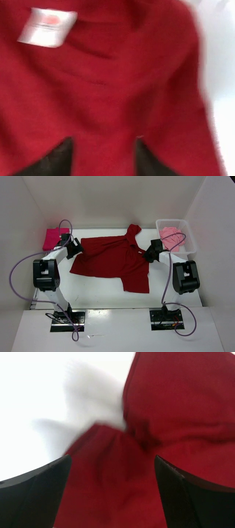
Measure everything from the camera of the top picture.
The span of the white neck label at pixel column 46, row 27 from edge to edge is 2.5 cm.
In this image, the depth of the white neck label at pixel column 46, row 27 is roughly 18.9 cm.
